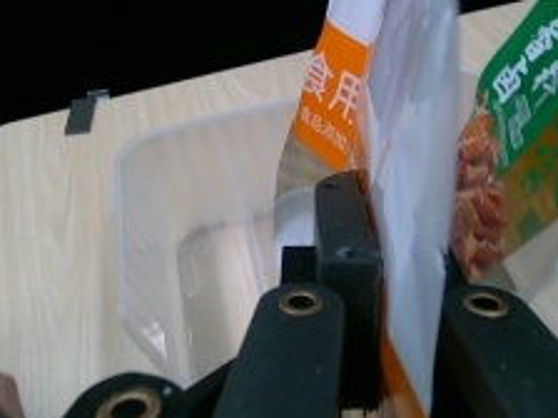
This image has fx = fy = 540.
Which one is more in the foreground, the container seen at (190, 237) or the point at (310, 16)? the container seen at (190, 237)
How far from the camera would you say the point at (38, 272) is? 38.6 cm
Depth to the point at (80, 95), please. 102.5 cm
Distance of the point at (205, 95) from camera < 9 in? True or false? false
